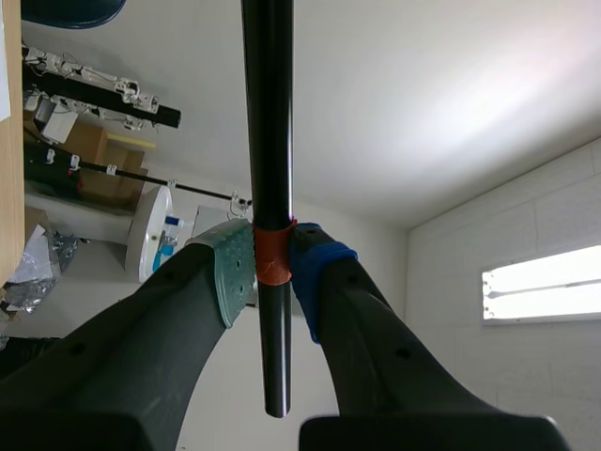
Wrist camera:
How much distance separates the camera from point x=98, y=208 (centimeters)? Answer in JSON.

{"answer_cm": 202.8}

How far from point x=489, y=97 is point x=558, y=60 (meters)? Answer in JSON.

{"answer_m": 0.248}

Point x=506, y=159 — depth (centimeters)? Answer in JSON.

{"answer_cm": 180.9}

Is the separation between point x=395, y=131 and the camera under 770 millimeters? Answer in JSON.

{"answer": false}

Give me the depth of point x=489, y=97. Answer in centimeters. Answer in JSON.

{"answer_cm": 143.5}

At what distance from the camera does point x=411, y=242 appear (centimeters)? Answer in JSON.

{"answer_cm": 275.9}

